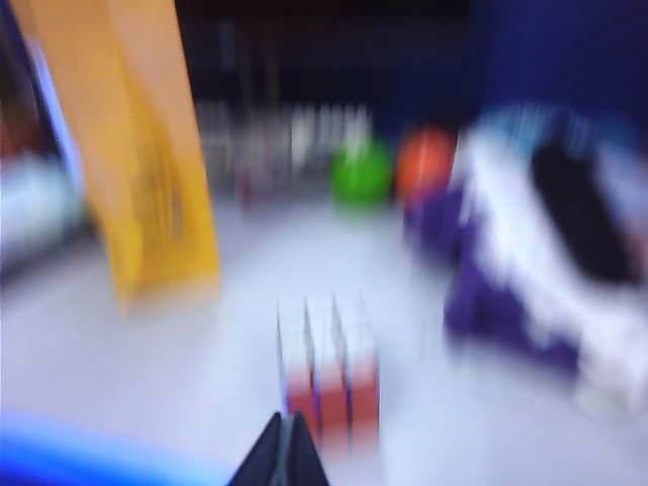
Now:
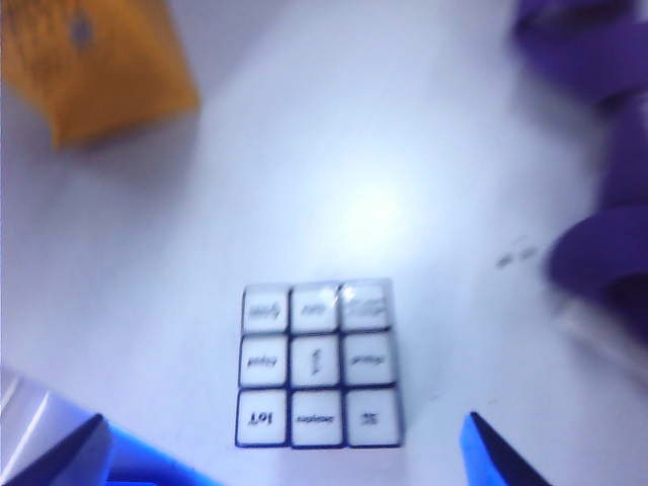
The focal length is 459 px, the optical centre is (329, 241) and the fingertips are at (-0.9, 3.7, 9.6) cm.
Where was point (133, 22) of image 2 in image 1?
[200, 224]
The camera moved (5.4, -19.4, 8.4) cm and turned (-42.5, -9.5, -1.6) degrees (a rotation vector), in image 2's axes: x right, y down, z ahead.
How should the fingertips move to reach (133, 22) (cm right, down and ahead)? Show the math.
In image 1: (200, 224)
Lens distortion: small
Without the rotation = (200, 224) rotated by (42.5, 9.5, 1.6) degrees = (256, -207)
Shift in y = -207 - 22 = -229 px
Pixels from centre = -207 - 241 = -448 px
Depth = (focal length × move down - pixels from centre × move ahead) / shift = (459 × (-19.4) - (-448) × 8.4) / (-229) = (-8904.6 - (-3763.2)) / (-229) = -5141.4 / (-229) = 22.5 cm
Right of the camera = (x - centre x) × depth / focal length = (133 - 329) × 22.5 / 459 = -9.6 cm
Down from the camera = (y - centre y) × depth / focal length = (22 - 241) × 22.5 / 459 = -10.7 cm
From the fingertips = (right, down, depth) - fingertips = (-9.6, -10.7, 22.5) - (-0.9, 3.7, 9.6) = (-8.7, -14.4, 12.9) cm
Between the fingers? no
